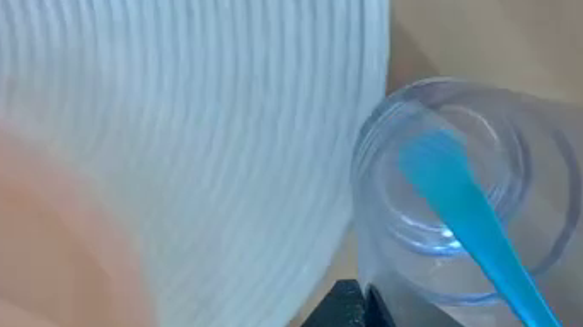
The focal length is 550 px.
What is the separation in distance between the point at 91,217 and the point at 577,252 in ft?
0.664

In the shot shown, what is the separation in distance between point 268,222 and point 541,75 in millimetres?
125

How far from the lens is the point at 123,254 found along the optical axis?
228mm

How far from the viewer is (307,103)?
21.8cm

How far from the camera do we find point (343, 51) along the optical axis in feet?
0.705

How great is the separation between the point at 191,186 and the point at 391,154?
0.081 meters

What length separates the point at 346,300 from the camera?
91mm

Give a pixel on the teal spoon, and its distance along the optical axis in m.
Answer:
(491, 259), 0.216 m

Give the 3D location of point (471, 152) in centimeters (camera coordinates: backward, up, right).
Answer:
(-21.6, 0.4, 7.2)

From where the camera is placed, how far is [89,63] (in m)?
0.218

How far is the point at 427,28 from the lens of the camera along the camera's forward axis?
21.4cm

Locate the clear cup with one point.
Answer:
(467, 191)

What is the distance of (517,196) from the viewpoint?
0.219 m

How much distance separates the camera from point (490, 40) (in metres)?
0.215

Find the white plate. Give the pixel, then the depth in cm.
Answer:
[128, 65], 21.8 cm

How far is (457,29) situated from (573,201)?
0.086m

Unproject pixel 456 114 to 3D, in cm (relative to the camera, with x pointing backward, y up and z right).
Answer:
(-21.7, 1.9, 6.6)
